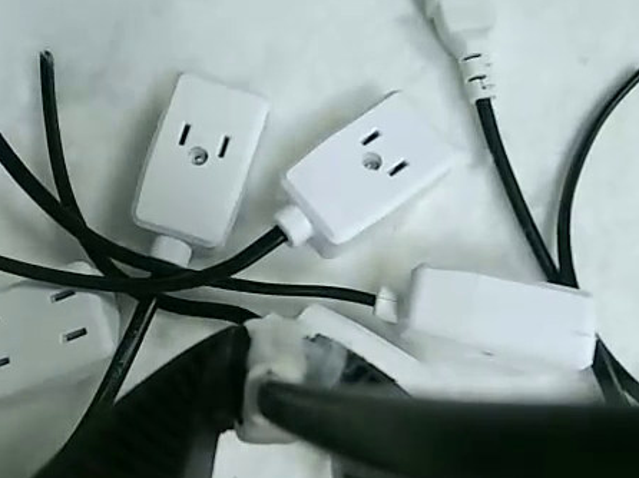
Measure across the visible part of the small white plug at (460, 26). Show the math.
Physical span ≈ 1.8 cm
Endpoints: (435, 28), (493, 24)
Span in pixels = √((493 − 435)² + (28 − 24)²) = 58 px
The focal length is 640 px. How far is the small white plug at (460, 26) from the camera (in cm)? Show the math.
Distance from the camera = focal length × physical span / span in pixels = 640 × 1.8 / 58 = 19.9 cm
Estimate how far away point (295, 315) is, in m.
0.20
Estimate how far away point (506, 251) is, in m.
0.20
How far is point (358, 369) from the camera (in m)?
0.12
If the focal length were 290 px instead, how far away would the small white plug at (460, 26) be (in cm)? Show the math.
Distance from the camera = focal length × physical span / span in pixels = 290 × 1.8 / 58 = 9.0 cm
